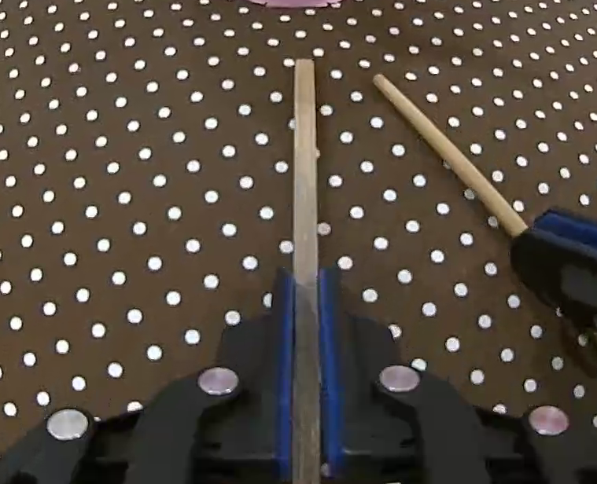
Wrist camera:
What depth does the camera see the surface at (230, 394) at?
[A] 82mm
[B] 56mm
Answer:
[A]
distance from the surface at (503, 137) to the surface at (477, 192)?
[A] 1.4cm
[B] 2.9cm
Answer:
[B]
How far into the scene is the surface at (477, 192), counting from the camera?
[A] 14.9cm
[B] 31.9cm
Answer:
[A]
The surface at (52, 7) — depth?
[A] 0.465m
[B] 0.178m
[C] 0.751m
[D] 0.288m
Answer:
[B]
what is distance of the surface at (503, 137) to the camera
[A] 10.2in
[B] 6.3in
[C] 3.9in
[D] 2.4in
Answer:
[B]
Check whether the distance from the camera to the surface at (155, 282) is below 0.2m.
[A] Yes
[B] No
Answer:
[A]
